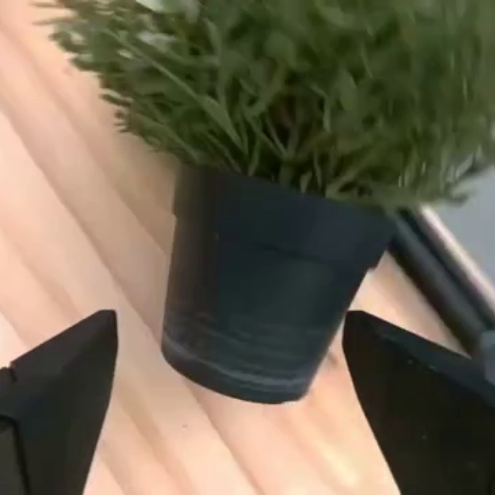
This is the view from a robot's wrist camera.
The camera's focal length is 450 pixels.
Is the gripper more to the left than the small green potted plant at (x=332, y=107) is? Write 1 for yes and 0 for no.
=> 1
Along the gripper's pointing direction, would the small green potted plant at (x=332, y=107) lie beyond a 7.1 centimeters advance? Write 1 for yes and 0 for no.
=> 0
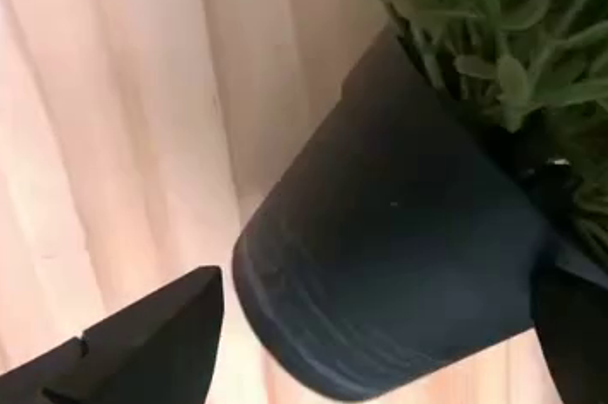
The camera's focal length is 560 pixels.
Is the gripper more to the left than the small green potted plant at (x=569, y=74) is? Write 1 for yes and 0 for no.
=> 1
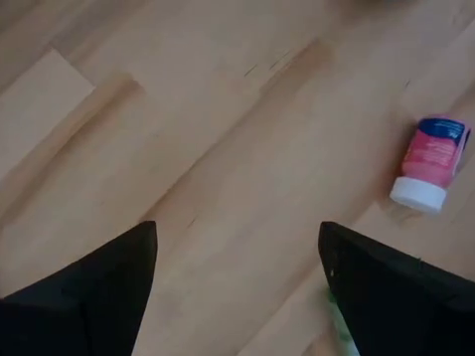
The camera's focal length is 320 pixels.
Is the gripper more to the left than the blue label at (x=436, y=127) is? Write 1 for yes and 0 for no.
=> 1
